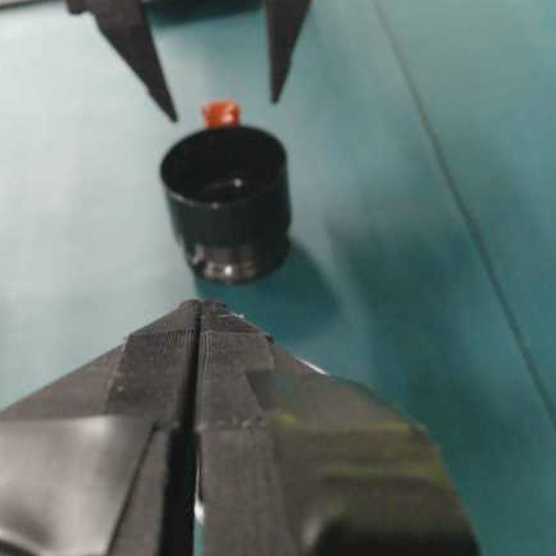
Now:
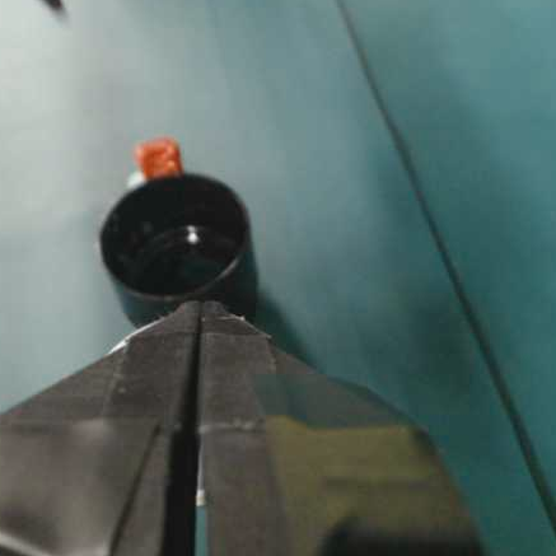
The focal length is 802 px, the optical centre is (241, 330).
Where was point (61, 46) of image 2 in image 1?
[150, 130]
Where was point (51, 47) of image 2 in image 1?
[141, 131]
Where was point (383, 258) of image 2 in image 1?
[449, 329]
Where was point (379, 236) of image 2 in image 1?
[446, 308]
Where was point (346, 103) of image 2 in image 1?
[417, 189]
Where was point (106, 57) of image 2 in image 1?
hidden
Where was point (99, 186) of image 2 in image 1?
[177, 251]
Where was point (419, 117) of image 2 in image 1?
[486, 204]
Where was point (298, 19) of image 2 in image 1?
[373, 116]
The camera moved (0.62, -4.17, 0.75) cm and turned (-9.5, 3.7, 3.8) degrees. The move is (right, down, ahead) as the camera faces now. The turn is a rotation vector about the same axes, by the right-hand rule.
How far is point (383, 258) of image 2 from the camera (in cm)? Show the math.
Match in image 1: (449, 329)
Lens distortion: small
With the camera's turn undone = (449, 329) rotated by (9.5, -3.7, -3.8) degrees = (392, 184)
Parallax in y = 184 - 258 = -74 px
Pixels from centre = 184 - 330 = -146 px
Depth = (focal length · move down - pixels from centre · move ahead) / parallax = (802 · (-4.17) - (-146) · 0.75) / (-74) = (-3344.34 - (-109.5)) / (-74) = -3234.84 / (-74) = 43.7 cm
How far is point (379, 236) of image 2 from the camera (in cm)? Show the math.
Match in image 1: (446, 308)
Lens distortion: small
With the camera's turn undone = (446, 308) rotated by (9.5, -3.7, -3.8) degrees = (389, 162)
Parallax in y = 162 - 236 = -74 px
Pixels from centre = 162 - 330 = -168 px
Depth = (focal length · move down - pixels from centre · move ahead) / parallax = (802 · (-4.17) - (-168) · 0.75) / (-74) = (-3344.34 - (-126)) / (-74) = -3218.34 / (-74) = 43.5 cm
